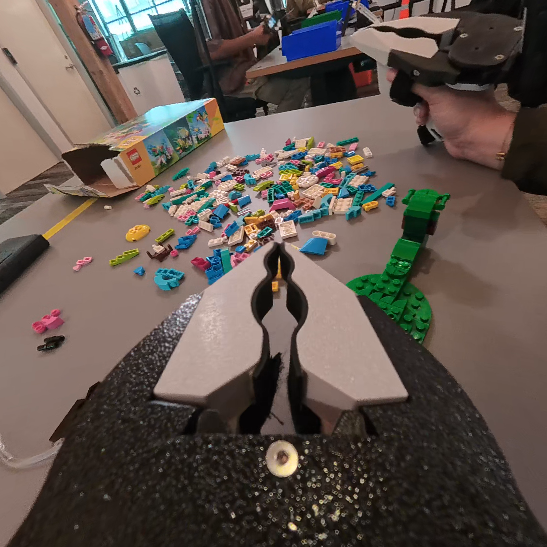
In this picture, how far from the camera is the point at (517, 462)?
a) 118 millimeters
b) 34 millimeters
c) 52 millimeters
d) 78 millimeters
a

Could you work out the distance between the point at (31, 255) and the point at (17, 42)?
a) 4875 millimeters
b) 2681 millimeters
a

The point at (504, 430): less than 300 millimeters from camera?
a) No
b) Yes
b

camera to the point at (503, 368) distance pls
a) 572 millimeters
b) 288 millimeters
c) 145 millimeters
c

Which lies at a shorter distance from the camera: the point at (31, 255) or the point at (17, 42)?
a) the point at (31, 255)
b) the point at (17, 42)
a

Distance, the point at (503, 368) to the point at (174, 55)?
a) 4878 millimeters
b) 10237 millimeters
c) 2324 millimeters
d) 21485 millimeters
c

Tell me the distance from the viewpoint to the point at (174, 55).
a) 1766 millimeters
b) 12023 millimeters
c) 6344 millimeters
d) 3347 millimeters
a

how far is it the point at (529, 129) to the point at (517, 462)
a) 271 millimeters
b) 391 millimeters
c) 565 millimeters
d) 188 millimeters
a

